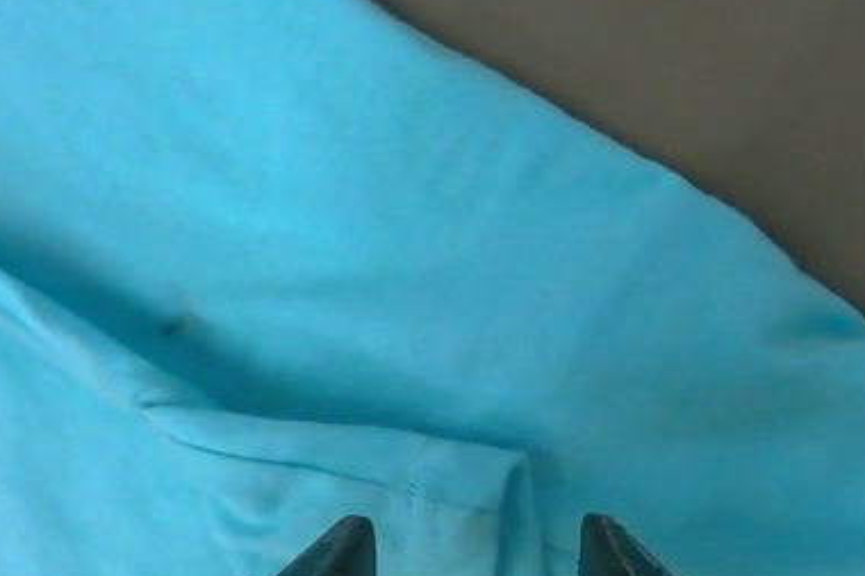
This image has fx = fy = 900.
How far must the fingertips go to be at the cloth @ (171, 265) in metres? A rough figure will do. Answer in JSON.
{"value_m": 0.09}
